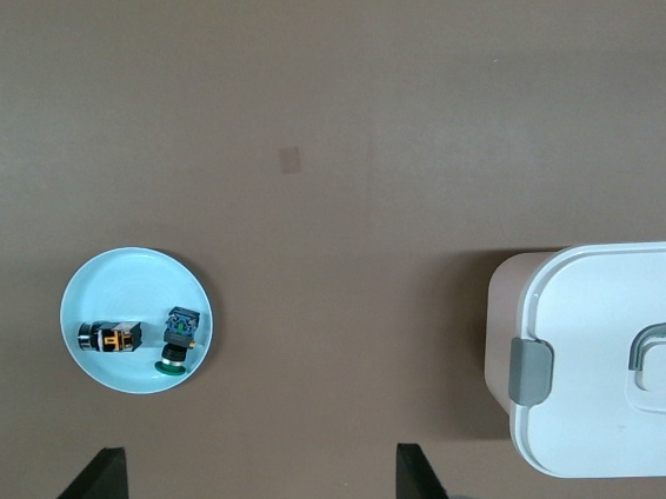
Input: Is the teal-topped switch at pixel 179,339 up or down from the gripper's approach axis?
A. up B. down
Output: B
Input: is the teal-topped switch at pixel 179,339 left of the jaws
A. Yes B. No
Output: A
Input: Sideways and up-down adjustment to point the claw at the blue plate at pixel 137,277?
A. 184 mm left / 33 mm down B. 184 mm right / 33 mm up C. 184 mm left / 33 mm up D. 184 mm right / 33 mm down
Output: C
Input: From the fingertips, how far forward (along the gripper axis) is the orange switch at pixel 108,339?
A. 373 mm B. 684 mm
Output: A
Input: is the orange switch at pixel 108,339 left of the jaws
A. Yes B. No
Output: A
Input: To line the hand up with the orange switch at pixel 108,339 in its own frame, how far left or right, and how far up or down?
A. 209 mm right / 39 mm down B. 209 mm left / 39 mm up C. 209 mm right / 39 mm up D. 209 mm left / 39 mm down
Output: D
